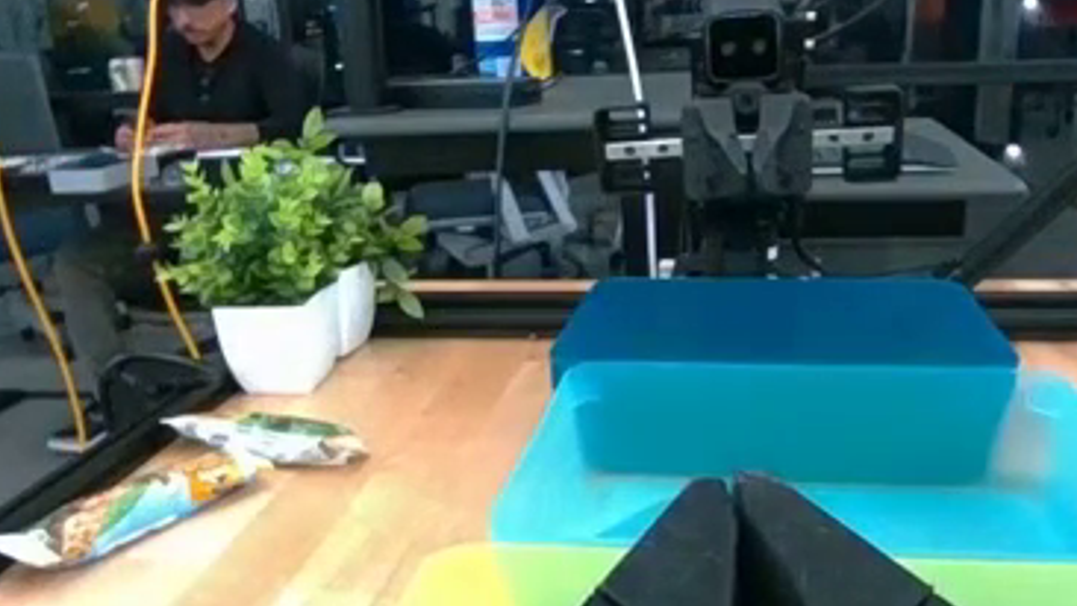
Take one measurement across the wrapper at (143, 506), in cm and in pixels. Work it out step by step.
Actual size ≈ 13.3 cm
Endpoints: (15, 559), (260, 459)
Size in the image = √((260 − 15)² + (559 − 459)²) = 265 px
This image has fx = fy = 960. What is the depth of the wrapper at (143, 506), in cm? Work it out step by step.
Depth = focal length × actual size / size in the image = 960 × 13.3 / 265 = 48.2 cm
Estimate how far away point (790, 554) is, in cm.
8.2
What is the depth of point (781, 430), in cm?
52.0
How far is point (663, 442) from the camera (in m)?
0.534
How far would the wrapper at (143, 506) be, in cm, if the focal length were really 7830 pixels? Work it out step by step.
Depth = focal length × actual size / size in the image = 7830 × 13.3 / 265 = 393.0 cm
